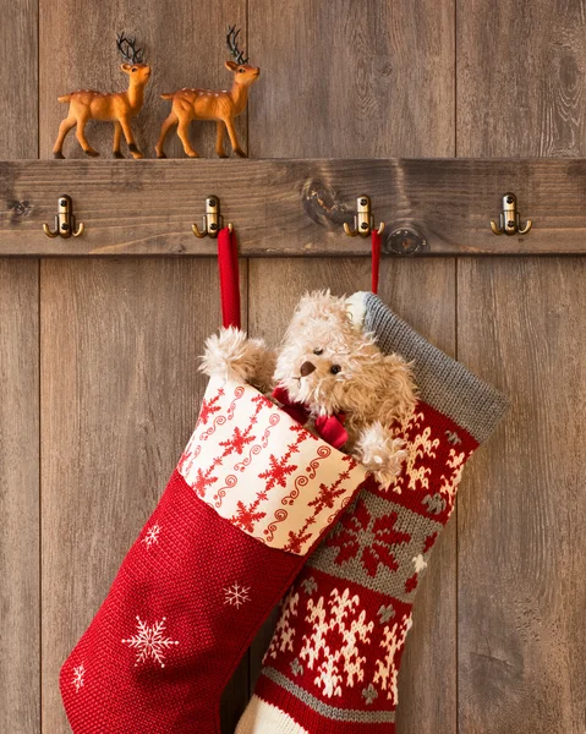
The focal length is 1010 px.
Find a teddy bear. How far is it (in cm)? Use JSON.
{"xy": [328, 381], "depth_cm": 95.3}
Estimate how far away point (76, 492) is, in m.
1.105
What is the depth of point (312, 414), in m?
0.972
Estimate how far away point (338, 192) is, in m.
1.052
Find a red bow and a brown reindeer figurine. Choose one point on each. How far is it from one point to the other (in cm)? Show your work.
Red bow: at (322, 422), depth ≈ 96.2 cm
Brown reindeer figurine: at (212, 105), depth ≈ 104.7 cm
Offset across the image ≈ 34.1 cm
Depth offset = 104.7 - 96.2 = 8.5 cm
Distance = √(offset across the image² + depth offset²) = √(34.1² + 8.5²) = 35.1 cm
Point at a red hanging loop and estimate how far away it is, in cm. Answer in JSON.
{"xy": [229, 277], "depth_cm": 103.0}
